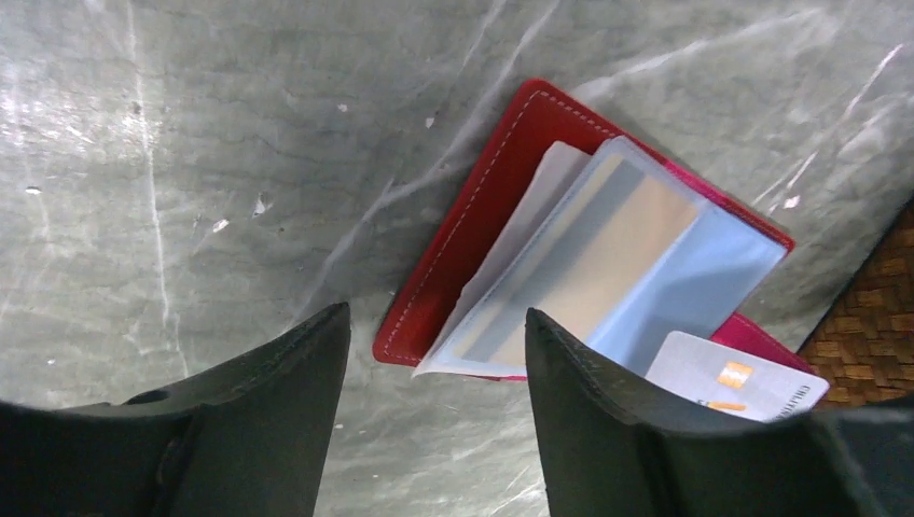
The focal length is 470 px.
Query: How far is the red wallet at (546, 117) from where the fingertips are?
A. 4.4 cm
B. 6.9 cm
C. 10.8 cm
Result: B. 6.9 cm
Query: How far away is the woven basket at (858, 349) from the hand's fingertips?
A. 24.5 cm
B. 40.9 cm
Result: A. 24.5 cm
